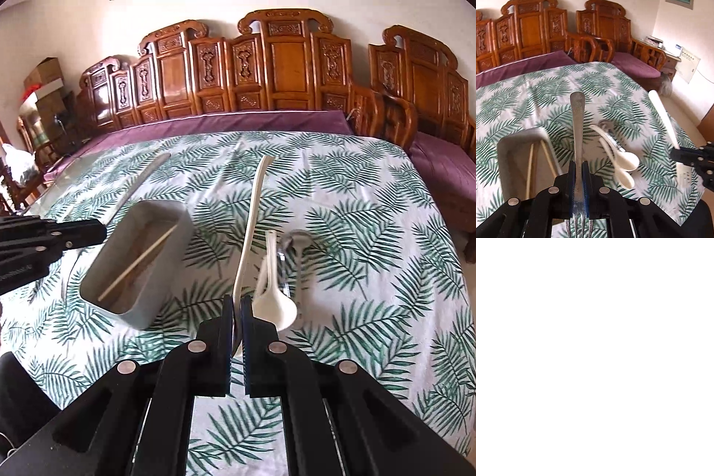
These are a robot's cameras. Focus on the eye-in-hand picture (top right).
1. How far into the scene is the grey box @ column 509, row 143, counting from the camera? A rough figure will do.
About 25 centimetres
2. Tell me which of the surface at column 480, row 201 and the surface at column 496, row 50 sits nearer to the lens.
The surface at column 480, row 201
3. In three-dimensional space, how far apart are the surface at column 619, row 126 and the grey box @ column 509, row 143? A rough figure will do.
About 31 centimetres
